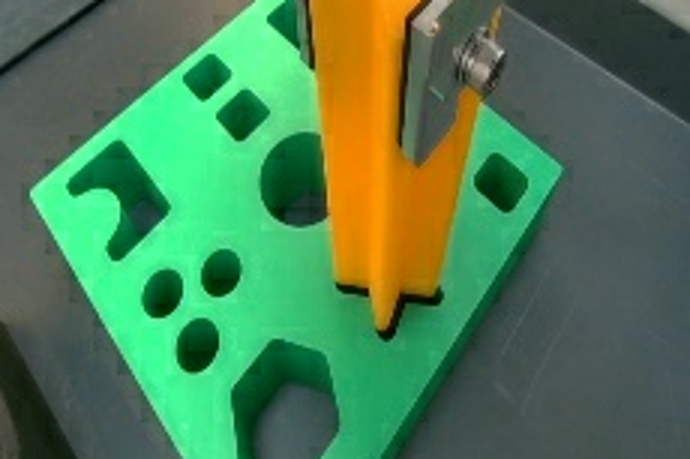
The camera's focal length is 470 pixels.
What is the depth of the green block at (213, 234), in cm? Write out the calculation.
Actual span ≈ 23.6 cm
Endpoints: (82, 149), (437, 379)
Span in the image = √((437 − 82)² + (379 − 149)²) = 423 px
Distance = focal length × actual span / span in the image = 470 × 23.6 / 423 = 26.2 cm
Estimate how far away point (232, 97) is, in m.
0.310
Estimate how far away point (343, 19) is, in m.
0.131
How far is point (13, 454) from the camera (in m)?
0.196
